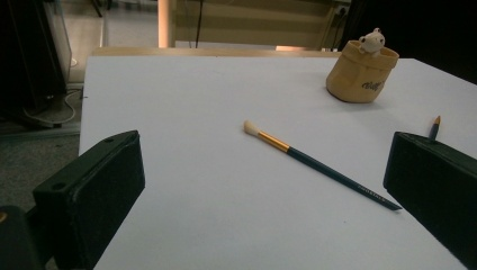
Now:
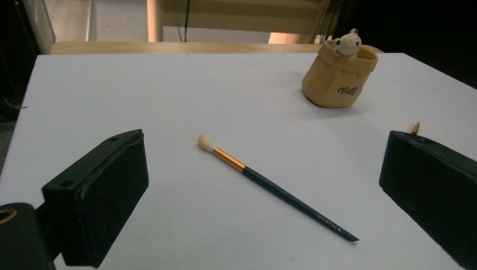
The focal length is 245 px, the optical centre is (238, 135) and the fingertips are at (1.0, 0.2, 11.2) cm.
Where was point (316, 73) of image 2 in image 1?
[341, 71]
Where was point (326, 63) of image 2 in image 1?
[351, 60]
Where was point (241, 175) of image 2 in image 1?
[286, 155]
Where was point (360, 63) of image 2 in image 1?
[383, 59]
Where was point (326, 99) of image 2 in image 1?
[351, 94]
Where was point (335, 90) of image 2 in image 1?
[360, 85]
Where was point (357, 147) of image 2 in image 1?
[385, 136]
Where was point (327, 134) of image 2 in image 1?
[356, 124]
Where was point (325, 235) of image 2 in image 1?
[370, 205]
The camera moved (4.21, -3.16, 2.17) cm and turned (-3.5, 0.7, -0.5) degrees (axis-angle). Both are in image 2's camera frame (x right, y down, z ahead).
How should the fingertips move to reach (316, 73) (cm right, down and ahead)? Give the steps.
In image 1: (341, 71)
Lens distortion: small
Corrected for the turn = (341, 71) rotated by (3.5, -0.7, 0.5) degrees = (340, 56)
Shift in x = 340 - 316 = 24 px
Pixels from centre = 340 - 238 = 102 px
Depth = (focal length · move right - pixels from centre · move ahead) / shift = (245 · 4.21 - 102 · 2.17) / 24 = (1031.45 - 221.34) / 24 = 810.11 / 24 = 33.8 cm
Right of the camera = (x - centre x) · depth / focal length = (316 - 238) · 33.8 / 245 = 10.8 cm
Down from the camera = (y - centre y) · depth / focal length = (73 - 135) · 33.8 / 245 = -8.6 cm
Offset = (right, down, depth) - fingertips = (10.8, -8.6, 33.8) - (1.0, 0.2, 11.2) = (9.8, -8.8, 22.6) cm
Would closing now pinch that exact spot? no
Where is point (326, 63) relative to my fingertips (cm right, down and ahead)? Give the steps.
In image 1: (351, 60)
Lens distortion: small
Corrected for the turn = (351, 60) rotated by (3.5, -0.7, 0.5) degrees = (350, 45)
Shift in x = 350 - 326 = 24 px
Pixels from centre = 350 - 238 = 112 px
Depth = (focal length · move right - pixels from centre · move ahead) / shift = (245 · 4.21 - 112 · 2.17) / 24 = (1031.45 - 243.04) / 24 = 788.41 / 24 = 32.9 cm
Right of the camera = (x - centre x) · depth / focal length = (326 - 238) · 32.9 / 245 = 11.8 cm
Down from the camera = (y - centre y) · depth / focal length = (63 - 135) · 32.9 / 245 = -9.7 cm
Offset = (right, down, depth) - fingertips = (11.8, -9.7, 32.9) - (1.0, 0.2, 11.2) = (10.8, -9.9, 21.7) cm
Would closing now pinch that exact spot? no
